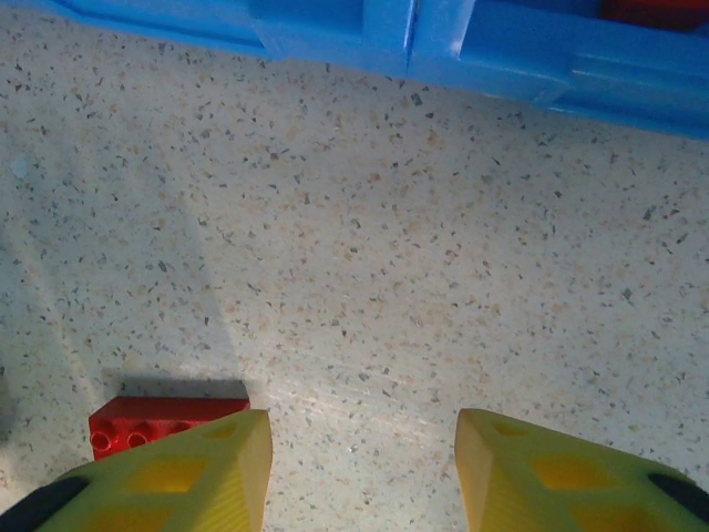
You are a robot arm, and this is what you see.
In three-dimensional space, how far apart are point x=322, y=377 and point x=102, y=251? That's roughly 4.3in.
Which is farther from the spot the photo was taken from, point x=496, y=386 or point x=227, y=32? My answer is point x=496, y=386.
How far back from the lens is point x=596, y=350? Estimated at 6.9in.
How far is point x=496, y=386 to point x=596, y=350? My estimate is 1.7in.
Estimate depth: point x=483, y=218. Looks like 6.6in.
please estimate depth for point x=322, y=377 It's roughly 7.3in from the lens.
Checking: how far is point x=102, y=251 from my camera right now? The depth is 7.3in.
